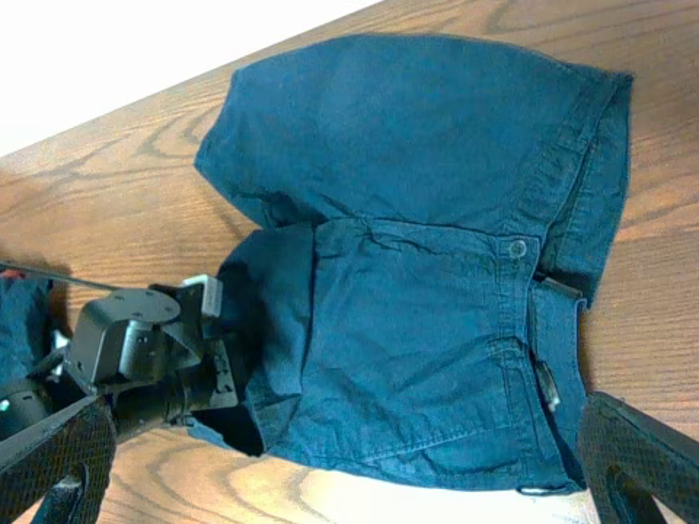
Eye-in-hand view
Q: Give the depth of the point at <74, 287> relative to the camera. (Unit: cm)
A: I'd say 74.1 centimeters.
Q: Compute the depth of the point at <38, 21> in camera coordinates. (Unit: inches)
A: I'd say 24.1 inches.
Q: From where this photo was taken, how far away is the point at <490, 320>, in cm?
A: 43.1 centimeters from the camera.
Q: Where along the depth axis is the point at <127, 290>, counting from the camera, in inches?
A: Depth: 14.9 inches.
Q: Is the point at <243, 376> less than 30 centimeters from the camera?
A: no
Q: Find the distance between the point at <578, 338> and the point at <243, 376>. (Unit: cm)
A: roughly 30.4 centimeters
